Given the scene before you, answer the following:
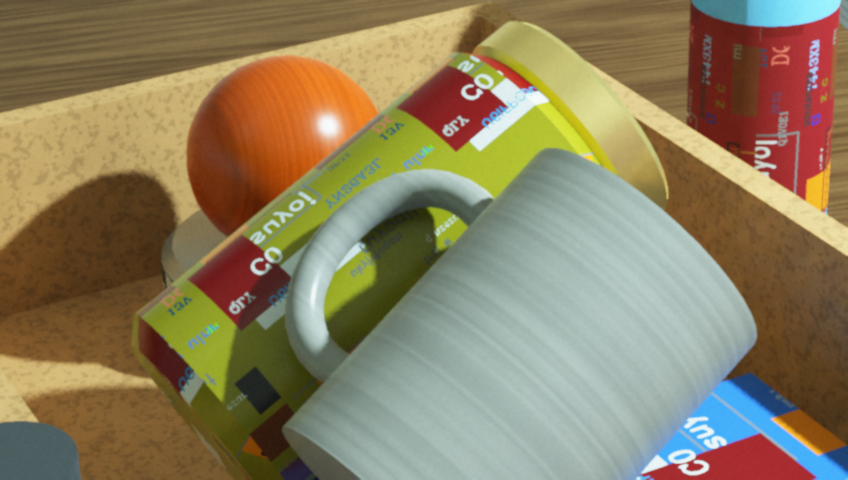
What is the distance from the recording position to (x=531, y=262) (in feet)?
1.685

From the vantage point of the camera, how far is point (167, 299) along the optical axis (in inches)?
23.09

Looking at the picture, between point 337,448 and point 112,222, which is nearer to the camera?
point 337,448

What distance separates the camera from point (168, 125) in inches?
30.69

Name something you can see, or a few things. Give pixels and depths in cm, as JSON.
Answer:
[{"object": "ball", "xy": [268, 133], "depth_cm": 69.8}]

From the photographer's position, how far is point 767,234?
68.7 centimetres

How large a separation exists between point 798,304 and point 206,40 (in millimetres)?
404

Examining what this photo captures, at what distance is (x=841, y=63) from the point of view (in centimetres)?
96.3

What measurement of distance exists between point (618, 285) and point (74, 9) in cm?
58.6

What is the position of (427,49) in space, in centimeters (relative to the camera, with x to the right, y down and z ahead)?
(0.1, -7.1, 81.9)

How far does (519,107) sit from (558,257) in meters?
0.085

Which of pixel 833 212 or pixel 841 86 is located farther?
pixel 841 86

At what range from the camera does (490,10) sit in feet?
2.721

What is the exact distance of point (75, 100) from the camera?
76.6 cm

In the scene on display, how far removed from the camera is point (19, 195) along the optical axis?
76.3 centimetres

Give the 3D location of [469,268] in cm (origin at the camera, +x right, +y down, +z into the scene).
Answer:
(1.1, 0.7, 52.1)

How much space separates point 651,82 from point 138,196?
26.4 cm

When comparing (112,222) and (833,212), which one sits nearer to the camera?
(112,222)
